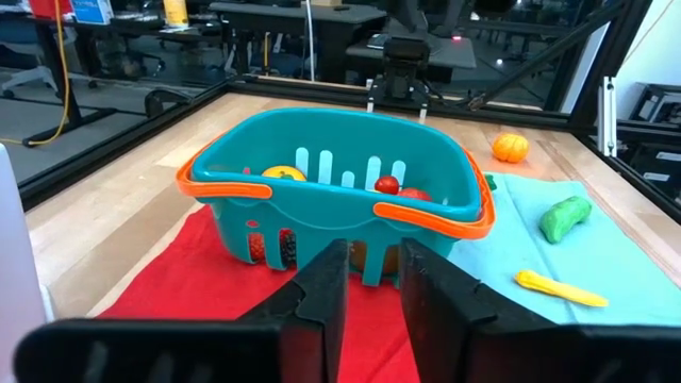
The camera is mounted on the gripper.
how do i move the hand so it points straight at the red cloth at <195, 285>, left/right and up/down
Give it in centimetres. Digits only. Use signs: + is right and down. (-13.0, 10.6)
Along the gripper's forward direction, how far do the fingertips have left to the red cloth at <195, 285> in centimetres? Digits only. 13.7
